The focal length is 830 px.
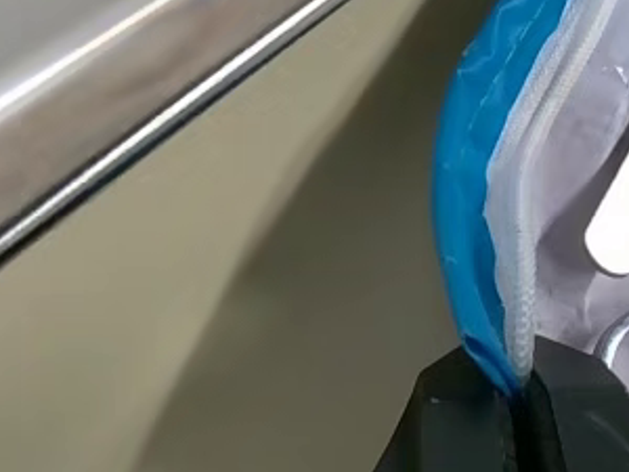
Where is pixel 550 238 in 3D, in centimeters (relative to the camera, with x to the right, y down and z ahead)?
(3.1, 0.0, 10.6)

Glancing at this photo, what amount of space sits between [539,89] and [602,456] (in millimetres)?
44

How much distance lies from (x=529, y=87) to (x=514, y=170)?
0.012 metres

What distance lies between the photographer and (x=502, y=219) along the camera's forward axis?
83 mm

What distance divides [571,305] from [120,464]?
5.8cm

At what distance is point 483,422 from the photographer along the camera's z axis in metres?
0.073

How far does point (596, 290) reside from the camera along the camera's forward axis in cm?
10.6

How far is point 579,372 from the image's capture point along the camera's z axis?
0.078 m

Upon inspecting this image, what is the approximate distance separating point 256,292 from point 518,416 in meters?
0.036

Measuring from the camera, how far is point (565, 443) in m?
0.068

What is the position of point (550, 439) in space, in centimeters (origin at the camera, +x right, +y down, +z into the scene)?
(2.1, 1.8, 6.9)

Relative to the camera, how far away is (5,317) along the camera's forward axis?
92mm

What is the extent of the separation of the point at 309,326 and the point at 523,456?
0.032 m

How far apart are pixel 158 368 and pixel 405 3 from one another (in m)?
0.065

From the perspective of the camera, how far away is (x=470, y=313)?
7.8cm

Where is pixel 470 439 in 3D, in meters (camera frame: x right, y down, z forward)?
(0.014, 0.018, 0.071)

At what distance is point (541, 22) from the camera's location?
0.319 feet

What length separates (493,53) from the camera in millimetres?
94
